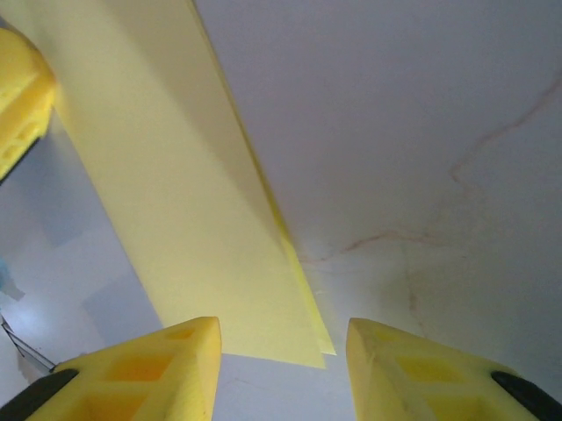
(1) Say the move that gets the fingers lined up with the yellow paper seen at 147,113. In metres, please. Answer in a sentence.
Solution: Aligning the claw with the yellow paper seen at 147,113 in the gripper's frame takes 0.045m to the left and 0.050m up.
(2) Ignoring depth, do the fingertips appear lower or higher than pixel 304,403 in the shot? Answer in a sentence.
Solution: The fingertips are higher in the shot.
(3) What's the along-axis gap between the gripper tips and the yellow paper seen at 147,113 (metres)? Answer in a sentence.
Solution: Ignoring sideways offset, the yellow paper seen at 147,113 is ahead of the fingertips along the tool axis by 0.046m.
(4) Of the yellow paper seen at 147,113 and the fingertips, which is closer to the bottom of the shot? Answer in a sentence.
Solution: The fingertips are nearer the bottom of the shot than the yellow paper seen at 147,113.
